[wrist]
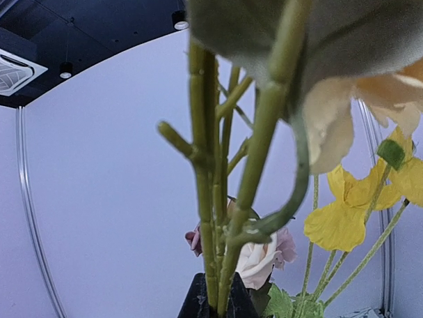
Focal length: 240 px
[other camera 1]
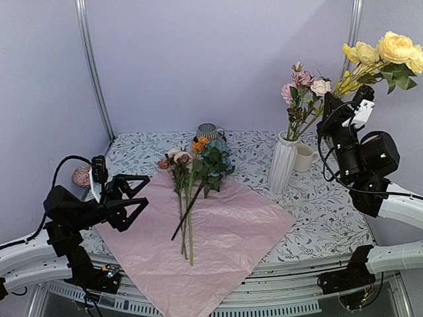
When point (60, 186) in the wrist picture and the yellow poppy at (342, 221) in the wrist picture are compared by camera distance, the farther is point (60, 186) in the wrist picture.
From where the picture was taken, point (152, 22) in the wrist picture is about 267.9 cm away.
